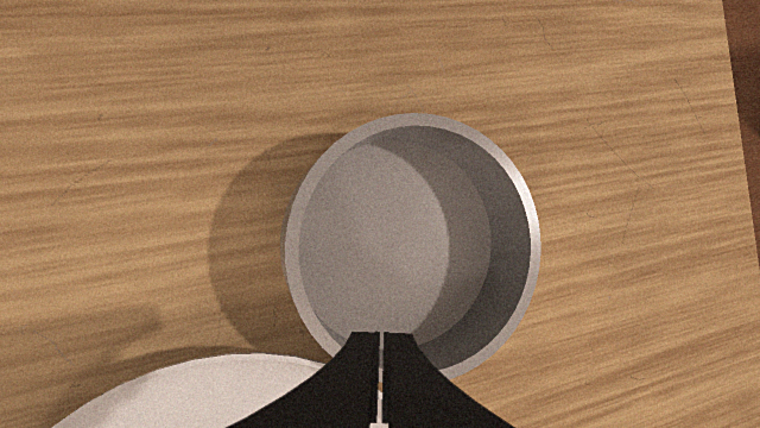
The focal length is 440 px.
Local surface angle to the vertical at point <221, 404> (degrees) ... 90
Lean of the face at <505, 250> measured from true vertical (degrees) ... 0
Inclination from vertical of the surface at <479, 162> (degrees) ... 0
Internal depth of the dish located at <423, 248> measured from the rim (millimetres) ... 33
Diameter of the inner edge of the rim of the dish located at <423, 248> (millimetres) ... 97
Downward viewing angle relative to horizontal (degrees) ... 74
